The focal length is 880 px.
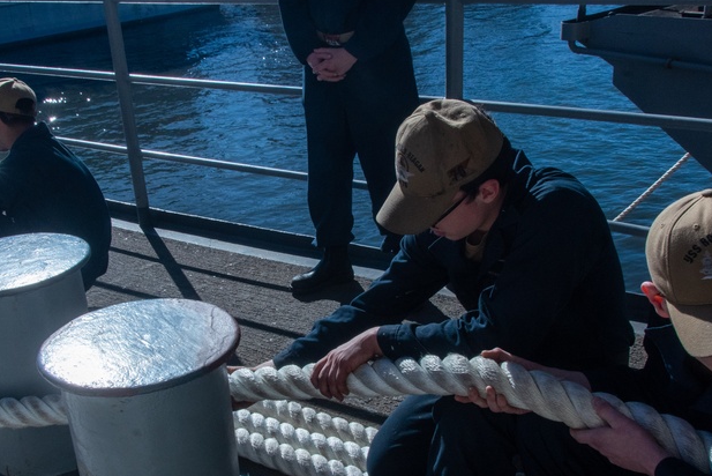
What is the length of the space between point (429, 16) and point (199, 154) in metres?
11.4

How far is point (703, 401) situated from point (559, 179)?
1.91 feet

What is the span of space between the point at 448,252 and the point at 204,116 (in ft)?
51.7

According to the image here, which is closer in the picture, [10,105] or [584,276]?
[584,276]

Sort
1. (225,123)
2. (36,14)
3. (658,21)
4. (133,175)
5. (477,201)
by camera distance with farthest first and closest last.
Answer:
(36,14) > (225,123) > (658,21) > (133,175) > (477,201)

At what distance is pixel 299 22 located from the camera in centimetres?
379

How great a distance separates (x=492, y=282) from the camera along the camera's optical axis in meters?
2.21

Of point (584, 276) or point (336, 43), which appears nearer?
point (584, 276)

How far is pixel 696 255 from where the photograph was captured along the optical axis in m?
1.56

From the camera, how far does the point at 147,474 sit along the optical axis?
5.92 feet

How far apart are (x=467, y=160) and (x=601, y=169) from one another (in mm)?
10622

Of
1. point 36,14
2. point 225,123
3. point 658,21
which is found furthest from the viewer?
point 36,14

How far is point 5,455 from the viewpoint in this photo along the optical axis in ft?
8.01

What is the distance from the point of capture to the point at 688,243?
5.16 ft

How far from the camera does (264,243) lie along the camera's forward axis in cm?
448

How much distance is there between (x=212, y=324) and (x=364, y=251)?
227 cm

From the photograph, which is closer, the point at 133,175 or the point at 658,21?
the point at 133,175

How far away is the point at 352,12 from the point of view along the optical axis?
368 cm

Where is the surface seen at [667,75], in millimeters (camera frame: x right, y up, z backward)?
(2087, 1084, -6130)

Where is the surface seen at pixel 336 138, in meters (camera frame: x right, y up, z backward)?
(-0.09, 0.43, -3.83)

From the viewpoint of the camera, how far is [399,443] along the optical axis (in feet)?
7.42

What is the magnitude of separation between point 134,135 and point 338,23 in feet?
5.18

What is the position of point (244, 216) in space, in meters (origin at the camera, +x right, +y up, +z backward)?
(-1.49, 0.28, -11.64)
